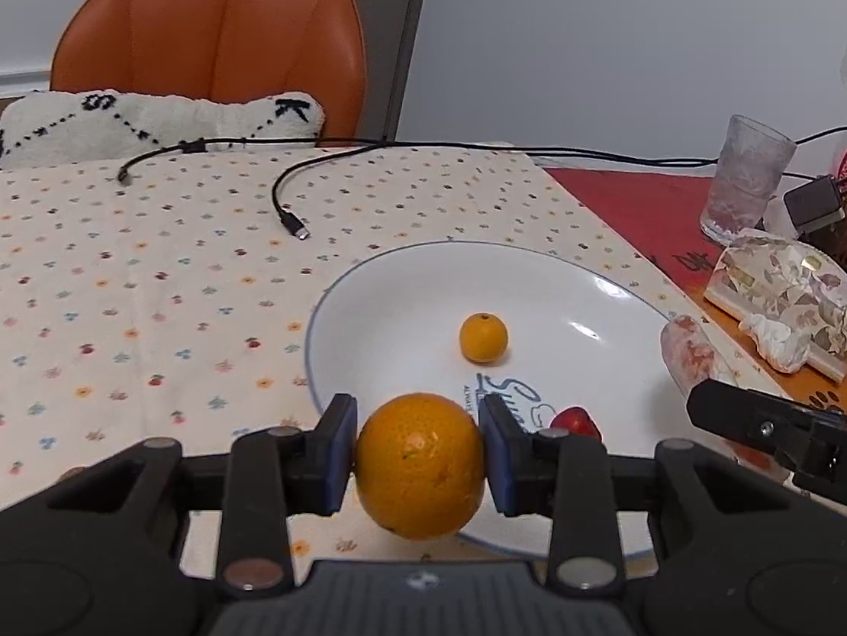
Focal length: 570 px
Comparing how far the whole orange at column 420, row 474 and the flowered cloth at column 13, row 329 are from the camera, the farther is the flowered cloth.
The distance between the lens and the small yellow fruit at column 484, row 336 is 28 centimetres.
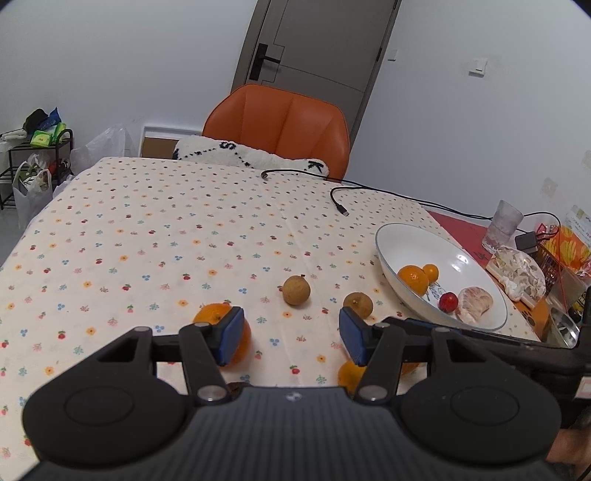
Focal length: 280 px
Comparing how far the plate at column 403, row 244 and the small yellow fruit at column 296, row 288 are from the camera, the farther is the plate.
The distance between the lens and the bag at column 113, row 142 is 114 centimetres.
